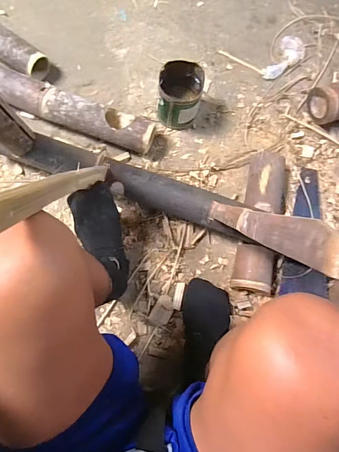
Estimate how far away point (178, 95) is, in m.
0.71
